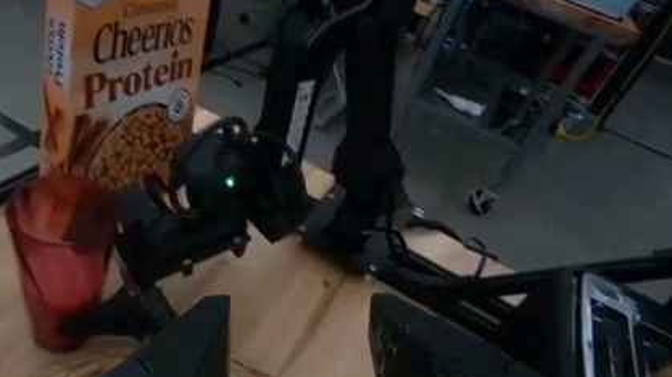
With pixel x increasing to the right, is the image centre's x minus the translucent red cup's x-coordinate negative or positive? positive
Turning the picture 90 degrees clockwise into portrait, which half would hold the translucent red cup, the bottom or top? top
